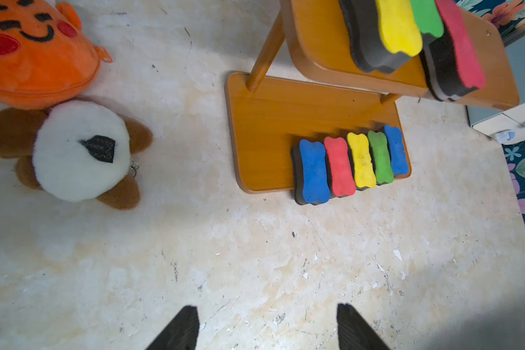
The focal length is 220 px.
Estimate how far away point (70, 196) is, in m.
0.164
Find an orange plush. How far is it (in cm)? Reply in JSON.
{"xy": [34, 61], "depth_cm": 14.5}
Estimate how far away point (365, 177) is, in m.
0.284
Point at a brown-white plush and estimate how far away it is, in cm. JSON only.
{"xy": [73, 145], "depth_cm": 15.8}
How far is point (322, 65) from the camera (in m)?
0.125
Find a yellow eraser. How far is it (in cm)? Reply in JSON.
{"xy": [357, 139], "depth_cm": 29.2}
